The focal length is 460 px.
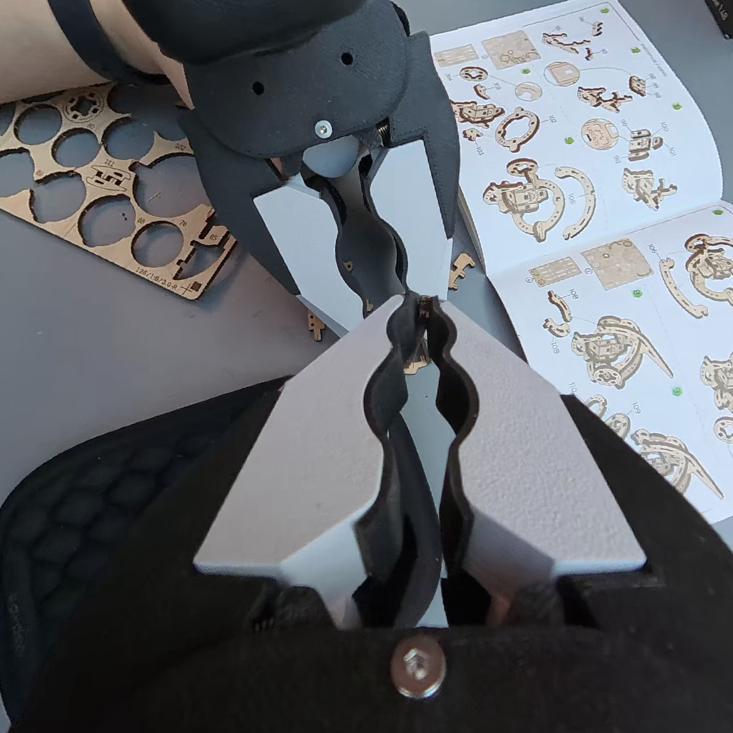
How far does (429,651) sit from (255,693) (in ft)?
0.061

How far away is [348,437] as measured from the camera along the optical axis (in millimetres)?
87

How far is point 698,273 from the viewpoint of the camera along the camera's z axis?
0.212m

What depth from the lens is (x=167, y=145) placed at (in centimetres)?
26.3

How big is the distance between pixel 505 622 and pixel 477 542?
0.013 meters

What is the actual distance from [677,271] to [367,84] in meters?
0.176

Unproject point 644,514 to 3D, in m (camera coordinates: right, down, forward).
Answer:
(0.043, 0.023, 0.067)

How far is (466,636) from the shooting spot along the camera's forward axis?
2.10 inches

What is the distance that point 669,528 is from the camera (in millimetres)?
64

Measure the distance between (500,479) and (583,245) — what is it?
19.9 cm

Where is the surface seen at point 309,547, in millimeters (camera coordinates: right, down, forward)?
(-7, 26, 69)

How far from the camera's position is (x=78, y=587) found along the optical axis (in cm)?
21.0

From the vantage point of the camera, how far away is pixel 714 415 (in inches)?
8.07

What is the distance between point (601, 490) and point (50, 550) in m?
0.224

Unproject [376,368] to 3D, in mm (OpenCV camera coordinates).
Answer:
(3, 0, 103)

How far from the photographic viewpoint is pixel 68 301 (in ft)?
0.832

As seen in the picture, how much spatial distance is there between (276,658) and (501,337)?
197mm

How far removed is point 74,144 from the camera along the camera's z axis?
0.892 ft
